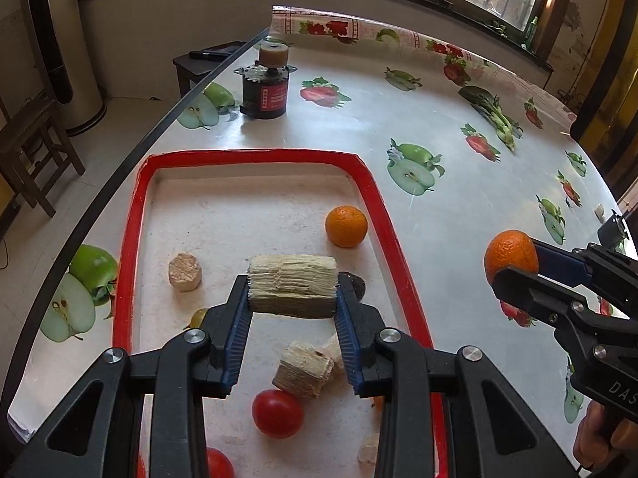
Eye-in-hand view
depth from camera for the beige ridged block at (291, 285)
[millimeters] The depth is 109 millimeters.
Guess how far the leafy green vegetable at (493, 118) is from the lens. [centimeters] Looks like 40.7 centimeters.
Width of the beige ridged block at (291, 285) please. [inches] Around 1.4 inches, I'd say.
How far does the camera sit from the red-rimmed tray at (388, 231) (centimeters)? I'd say 22.0 centimeters.
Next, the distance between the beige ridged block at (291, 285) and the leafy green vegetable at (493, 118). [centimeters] It's about 52.8 centimeters.
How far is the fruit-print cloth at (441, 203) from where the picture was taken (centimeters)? Roughly 27.9 centimeters from the viewpoint.
